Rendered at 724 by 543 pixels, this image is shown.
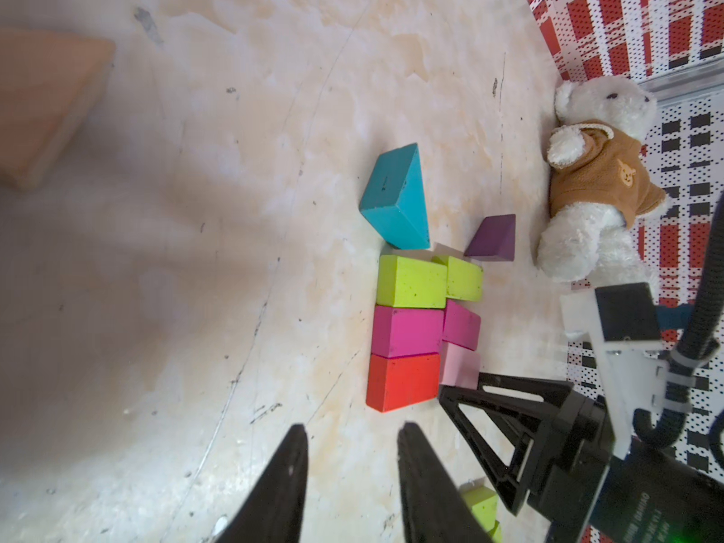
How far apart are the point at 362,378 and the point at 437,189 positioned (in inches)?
5.78

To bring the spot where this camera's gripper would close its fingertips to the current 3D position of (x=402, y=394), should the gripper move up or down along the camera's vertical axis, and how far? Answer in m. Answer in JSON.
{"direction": "down", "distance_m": 0.022}

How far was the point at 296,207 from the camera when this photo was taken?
0.494 feet

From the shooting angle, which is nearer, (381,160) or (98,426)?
(98,426)

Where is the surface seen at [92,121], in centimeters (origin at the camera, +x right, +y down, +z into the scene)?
(-8.7, -4.5, 9.5)

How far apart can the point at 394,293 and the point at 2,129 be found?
161 mm

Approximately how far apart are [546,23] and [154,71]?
58.1cm

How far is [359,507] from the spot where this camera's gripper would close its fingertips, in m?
0.126

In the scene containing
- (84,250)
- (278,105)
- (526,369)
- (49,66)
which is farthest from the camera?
(526,369)

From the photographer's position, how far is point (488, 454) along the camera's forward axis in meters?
0.219

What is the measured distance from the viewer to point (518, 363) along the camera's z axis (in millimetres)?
384

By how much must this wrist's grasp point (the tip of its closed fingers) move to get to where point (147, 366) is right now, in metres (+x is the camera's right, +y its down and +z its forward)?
(-0.074, -0.017, 0.012)

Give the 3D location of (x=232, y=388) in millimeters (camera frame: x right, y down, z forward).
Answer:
(-56, 47, 130)

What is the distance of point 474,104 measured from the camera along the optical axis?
0.933 feet

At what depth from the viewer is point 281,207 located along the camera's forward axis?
0.476ft

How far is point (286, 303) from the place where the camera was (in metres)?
0.148

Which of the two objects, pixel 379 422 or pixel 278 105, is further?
pixel 379 422

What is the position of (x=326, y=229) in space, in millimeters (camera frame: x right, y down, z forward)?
(-19, -22, 165)

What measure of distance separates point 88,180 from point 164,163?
24 mm

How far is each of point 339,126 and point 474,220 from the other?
6.73 inches

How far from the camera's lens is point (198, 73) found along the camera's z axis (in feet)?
0.384

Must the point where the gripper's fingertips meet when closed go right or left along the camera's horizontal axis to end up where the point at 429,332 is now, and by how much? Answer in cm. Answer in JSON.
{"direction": "right", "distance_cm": 5.0}

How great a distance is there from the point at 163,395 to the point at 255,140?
10.4cm

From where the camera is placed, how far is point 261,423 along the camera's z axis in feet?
0.462

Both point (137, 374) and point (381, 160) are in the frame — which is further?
point (381, 160)

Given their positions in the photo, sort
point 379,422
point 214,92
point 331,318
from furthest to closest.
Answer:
point 379,422 → point 331,318 → point 214,92

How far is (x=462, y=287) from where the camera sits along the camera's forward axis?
0.804 ft
